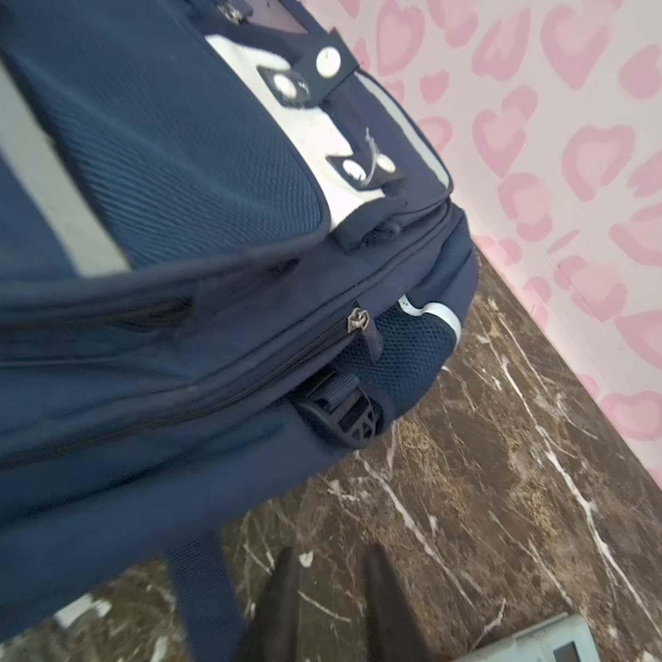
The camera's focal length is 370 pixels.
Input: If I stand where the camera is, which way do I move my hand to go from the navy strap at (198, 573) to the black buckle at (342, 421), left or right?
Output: Right.
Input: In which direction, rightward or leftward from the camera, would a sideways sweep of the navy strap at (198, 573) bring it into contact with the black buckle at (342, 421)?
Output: Rightward.
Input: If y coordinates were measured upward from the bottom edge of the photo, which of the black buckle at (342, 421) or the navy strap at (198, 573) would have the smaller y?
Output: The navy strap.
